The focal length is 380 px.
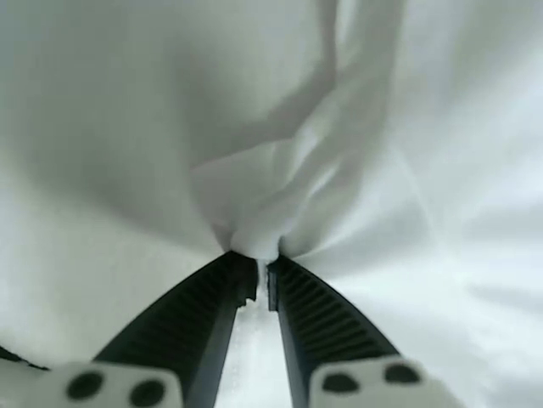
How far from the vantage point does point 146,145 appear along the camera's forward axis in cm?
10.2

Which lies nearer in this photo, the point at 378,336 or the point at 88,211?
the point at 378,336

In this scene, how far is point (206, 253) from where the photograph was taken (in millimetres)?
124

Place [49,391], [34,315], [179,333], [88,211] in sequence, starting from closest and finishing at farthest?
1. [49,391]
2. [179,333]
3. [88,211]
4. [34,315]

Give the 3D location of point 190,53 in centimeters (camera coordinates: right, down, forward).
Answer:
(-2.0, -3.5, 8.8)

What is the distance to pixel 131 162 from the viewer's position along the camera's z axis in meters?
0.104

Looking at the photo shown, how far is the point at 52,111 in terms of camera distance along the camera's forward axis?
0.309 feet

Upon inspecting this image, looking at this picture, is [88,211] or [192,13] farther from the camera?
[88,211]

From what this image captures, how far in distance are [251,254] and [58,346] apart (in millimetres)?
82

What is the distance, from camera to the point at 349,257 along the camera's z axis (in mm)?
126

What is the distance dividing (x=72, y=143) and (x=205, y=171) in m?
0.035

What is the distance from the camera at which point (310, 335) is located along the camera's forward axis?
9.1 centimetres

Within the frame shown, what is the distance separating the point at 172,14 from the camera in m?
0.082

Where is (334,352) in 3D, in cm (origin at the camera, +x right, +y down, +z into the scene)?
(1.2, 3.3, 8.6)

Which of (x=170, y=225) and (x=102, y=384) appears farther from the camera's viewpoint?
(x=170, y=225)

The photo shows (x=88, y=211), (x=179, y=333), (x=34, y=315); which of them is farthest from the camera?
(x=34, y=315)

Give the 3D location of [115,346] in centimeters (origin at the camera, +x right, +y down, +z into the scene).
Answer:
(-3.6, 3.2, 8.5)

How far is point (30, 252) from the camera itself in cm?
11.9

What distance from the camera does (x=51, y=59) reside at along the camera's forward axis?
0.284 feet

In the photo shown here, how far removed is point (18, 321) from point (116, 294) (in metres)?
0.040

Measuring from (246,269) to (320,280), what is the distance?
0.024 m

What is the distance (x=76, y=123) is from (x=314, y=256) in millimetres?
78

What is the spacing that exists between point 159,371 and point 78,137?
61 mm
